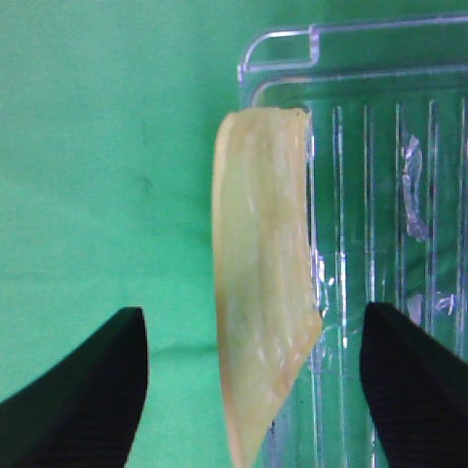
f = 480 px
[request] Tell me the gap between the fingertips and the yellow square cheese slice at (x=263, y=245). Answer in centimetres.
[reply] ~2.8 cm
